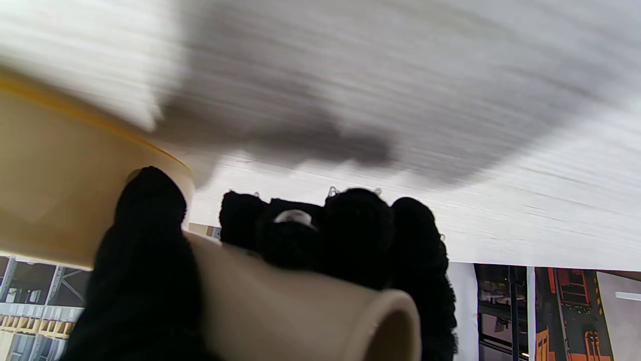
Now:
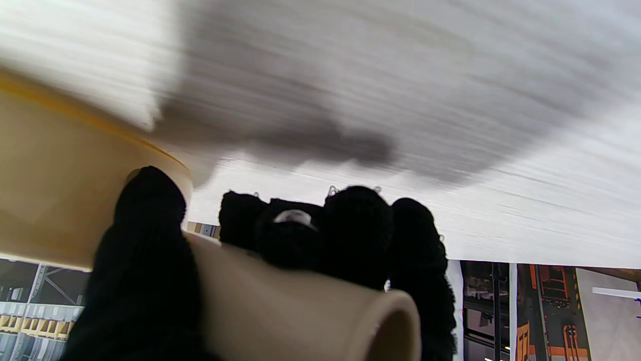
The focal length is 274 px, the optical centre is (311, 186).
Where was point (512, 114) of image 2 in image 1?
[540, 105]
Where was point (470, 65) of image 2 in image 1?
[496, 49]
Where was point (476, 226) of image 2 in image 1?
[494, 228]
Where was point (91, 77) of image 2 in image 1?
[93, 77]
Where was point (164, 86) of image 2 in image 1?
[164, 83]
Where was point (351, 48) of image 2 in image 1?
[363, 34]
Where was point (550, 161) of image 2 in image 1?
[580, 157]
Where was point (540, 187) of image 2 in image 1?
[567, 186]
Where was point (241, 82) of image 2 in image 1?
[245, 77]
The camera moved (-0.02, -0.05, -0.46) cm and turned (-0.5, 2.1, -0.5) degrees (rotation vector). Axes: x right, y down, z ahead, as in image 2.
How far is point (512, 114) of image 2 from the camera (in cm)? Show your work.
Match in image 1: (540, 105)
Lens distortion: small
With the camera's turn undone = (540, 105) rotated by (0.5, -2.1, 0.5) degrees = (525, 107)
Shift in x = 525 - 512 = 13 px
Pixels from centre = 525 - 311 = 214 px
Depth = (focal length × move right - pixels from centre × move ahead) / shift = (274 × (-0.02) - 214 × (-0.46)) / 13 = (-5.48 - (-98.44)) / 13 = 92.96 / 13 = 7.2 cm
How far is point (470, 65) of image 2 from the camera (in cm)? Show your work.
Match in image 1: (496, 49)
Lens distortion: small
With the camera's turn undone = (496, 49) rotated by (0.5, -2.1, 0.5) degrees = (484, 51)
Shift in x = 484 - 470 = 14 px
Pixels from centre = 484 - 311 = 173 px
Depth = (focal length × move right - pixels from centre × move ahead) / shift = (274 × (-0.02) - 173 × (-0.46)) / 14 = (-5.48 - (-79.58)) / 14 = 74.1 / 14 = 5.3 cm
